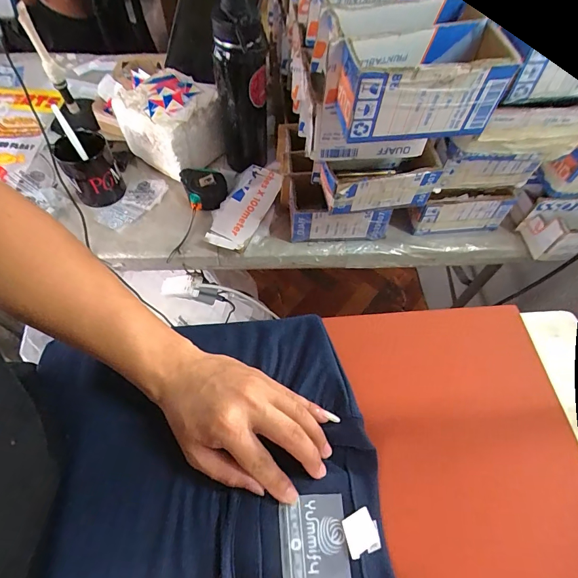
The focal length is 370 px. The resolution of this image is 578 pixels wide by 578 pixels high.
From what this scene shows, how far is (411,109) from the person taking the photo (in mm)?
351

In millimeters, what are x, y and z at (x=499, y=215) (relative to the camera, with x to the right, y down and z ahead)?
(347, -121, 605)

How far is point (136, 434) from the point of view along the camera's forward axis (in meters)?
0.334

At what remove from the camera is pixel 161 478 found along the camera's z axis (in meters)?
0.313

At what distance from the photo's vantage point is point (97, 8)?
4.306 ft

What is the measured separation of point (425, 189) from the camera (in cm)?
52.3

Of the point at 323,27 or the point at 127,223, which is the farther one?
the point at 127,223

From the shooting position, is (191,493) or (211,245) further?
(211,245)

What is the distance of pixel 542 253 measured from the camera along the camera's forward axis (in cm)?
58.6

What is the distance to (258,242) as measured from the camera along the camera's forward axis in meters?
0.610

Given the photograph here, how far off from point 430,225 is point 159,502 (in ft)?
1.771

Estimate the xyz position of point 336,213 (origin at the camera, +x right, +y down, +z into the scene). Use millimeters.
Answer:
(71, -112, 544)

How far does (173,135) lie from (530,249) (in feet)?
2.006

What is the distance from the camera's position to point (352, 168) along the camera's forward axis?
1.848ft

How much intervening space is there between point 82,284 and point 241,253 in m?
0.308

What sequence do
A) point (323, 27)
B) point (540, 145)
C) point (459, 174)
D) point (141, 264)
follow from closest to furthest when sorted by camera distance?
1. point (323, 27)
2. point (540, 145)
3. point (459, 174)
4. point (141, 264)

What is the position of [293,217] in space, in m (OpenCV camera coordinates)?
(0.007, -0.109, 0.561)

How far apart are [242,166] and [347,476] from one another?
2.007 ft

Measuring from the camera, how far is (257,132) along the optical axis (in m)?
0.676

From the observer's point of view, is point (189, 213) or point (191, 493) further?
point (189, 213)

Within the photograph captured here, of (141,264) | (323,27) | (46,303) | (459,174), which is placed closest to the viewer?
(46,303)

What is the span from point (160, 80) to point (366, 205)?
44.7cm

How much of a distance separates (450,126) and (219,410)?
349mm
